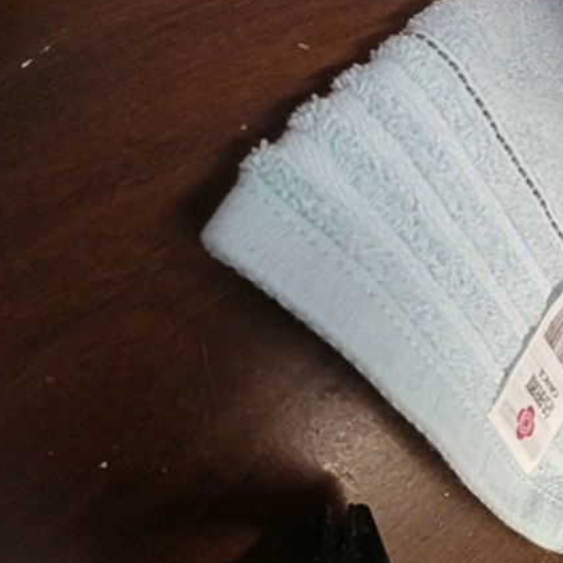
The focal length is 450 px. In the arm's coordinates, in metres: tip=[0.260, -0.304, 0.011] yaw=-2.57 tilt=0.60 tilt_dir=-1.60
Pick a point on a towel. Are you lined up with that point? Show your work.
Towel: pixel (509, 167)
Going straight down, the gripper lands at: (333, 518)
Gap right in the image ≈ 0.044 m
Gap up in the image ≈ 0.086 m
Image right, in the arm's axes = (cos(yaw), sin(yaw)) = (cos(-2.57), sin(-2.57)) = (-0.841, -0.541)
Image up, in the arm's axes = (-sin(yaw), cos(yaw)) = (0.541, -0.841)
Move = gap right × image right + gap up × image up = 0.044 × (-0.841, -0.541) + 0.086 × (0.541, -0.841) = (0.010, -0.096) m
Goal = tip + move = (0.260, -0.304) + (0.010, -0.096) = (0.270, -0.400) m
Distance to move = √(0.010² + (-0.096)²) = 0.097 m
Lined up (within 0.02 m)? 0.097 ≥ 0.02, so no
